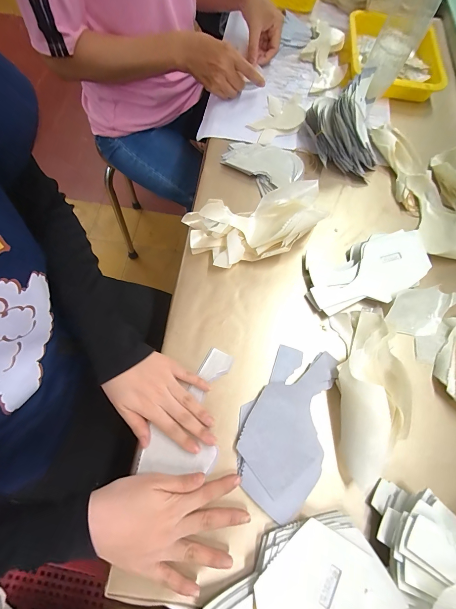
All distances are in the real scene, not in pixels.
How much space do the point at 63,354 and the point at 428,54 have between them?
86.1 centimetres

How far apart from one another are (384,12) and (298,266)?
0.62 meters

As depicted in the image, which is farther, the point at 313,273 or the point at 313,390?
the point at 313,273

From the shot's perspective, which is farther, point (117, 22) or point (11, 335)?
point (117, 22)

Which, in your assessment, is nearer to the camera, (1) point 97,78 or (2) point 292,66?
(1) point 97,78

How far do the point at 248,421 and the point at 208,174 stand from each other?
41.8 centimetres

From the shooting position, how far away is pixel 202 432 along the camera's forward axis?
1.114 feet

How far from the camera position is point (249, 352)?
0.39 meters

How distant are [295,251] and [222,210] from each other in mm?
134

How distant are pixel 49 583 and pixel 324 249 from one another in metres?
0.80

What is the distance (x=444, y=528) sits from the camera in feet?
0.92

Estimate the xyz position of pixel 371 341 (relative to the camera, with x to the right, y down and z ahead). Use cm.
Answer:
(19.8, 5.1, 38.7)

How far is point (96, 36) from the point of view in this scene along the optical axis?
1.673ft

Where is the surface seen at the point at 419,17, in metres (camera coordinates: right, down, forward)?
(0.286, -0.429, 0.421)

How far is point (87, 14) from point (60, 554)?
0.80 meters

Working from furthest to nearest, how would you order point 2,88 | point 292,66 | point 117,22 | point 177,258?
point 177,258 → point 292,66 → point 117,22 → point 2,88

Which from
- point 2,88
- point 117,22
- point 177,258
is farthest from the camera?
point 177,258

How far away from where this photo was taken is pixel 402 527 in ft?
0.97

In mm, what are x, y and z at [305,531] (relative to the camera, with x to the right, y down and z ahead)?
(84, 246, 305)

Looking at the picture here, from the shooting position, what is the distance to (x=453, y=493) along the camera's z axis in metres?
0.35

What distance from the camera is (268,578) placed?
28.6cm

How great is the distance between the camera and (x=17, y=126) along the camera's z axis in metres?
0.26

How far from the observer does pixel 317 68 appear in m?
0.59
